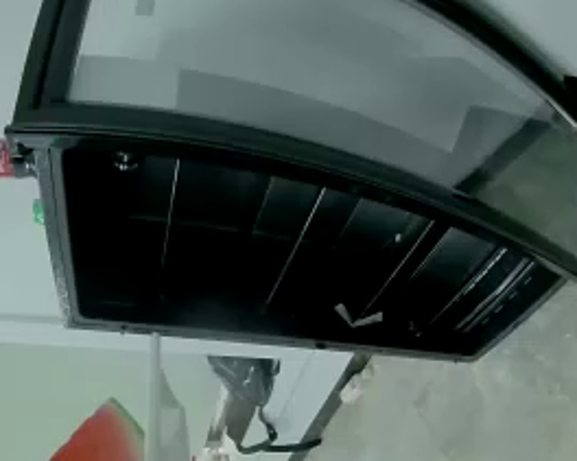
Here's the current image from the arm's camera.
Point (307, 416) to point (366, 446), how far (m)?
around 0.289 meters
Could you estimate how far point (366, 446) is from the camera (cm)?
around 111.9 centimeters
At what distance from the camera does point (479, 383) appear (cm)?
around 84.5 centimeters
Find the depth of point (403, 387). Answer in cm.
around 107.3 centimeters
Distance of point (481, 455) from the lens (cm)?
around 74.7 centimeters
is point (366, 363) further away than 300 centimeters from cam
no
